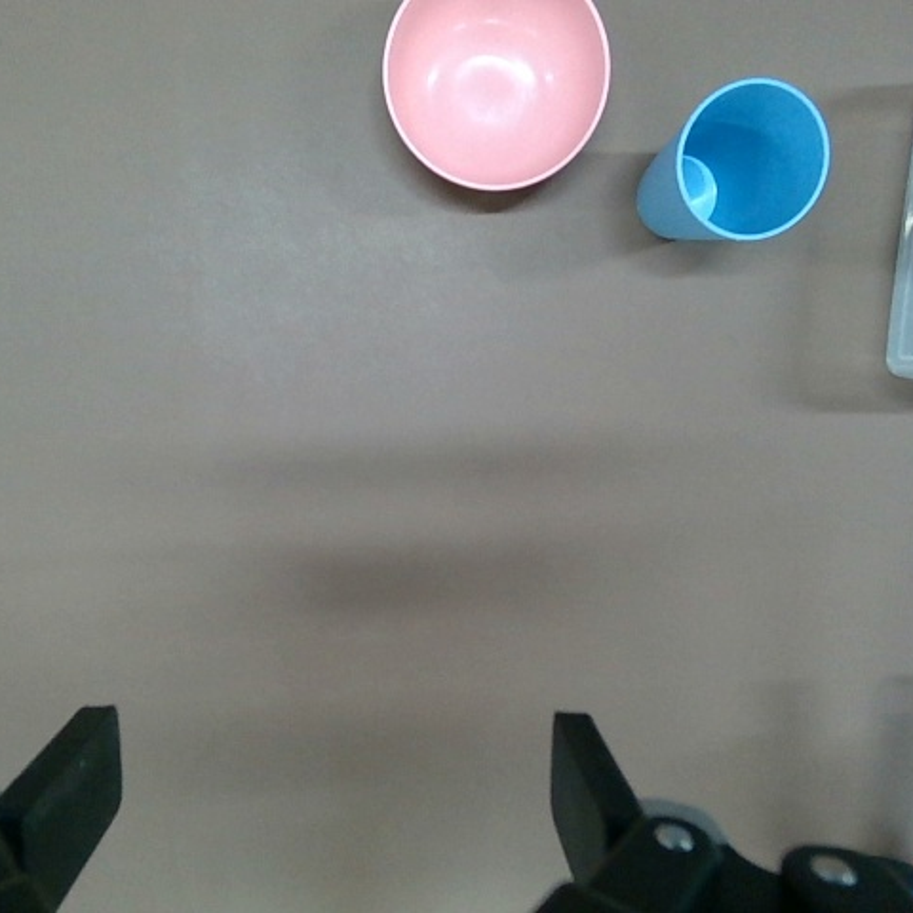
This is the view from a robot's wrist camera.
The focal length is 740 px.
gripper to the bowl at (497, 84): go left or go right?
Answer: right
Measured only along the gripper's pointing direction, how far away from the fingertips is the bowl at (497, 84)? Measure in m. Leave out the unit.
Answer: 0.339
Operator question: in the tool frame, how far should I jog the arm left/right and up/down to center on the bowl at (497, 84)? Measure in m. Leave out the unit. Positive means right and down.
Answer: [0.082, -0.263]
